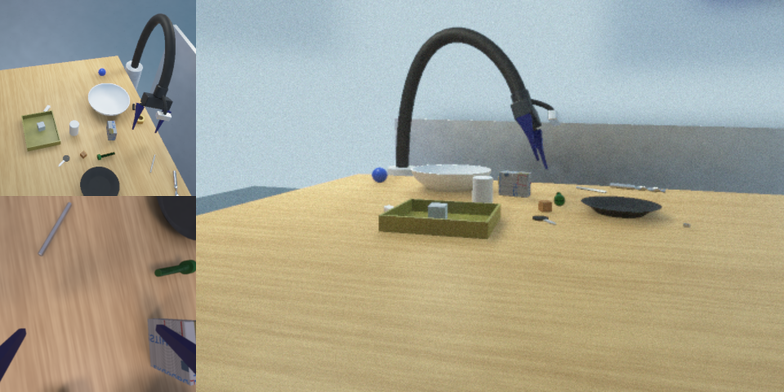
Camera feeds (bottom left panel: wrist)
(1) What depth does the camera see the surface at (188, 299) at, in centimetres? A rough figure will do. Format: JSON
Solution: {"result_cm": 25}
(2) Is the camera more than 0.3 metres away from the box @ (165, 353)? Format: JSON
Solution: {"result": false}
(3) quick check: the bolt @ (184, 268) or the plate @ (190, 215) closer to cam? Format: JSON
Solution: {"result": "bolt"}
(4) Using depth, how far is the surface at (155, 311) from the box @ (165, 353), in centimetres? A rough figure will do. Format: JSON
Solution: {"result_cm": 6}
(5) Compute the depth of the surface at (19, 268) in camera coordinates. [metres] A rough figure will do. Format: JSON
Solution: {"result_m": 0.14}
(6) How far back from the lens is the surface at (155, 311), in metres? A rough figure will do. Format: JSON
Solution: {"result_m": 0.22}
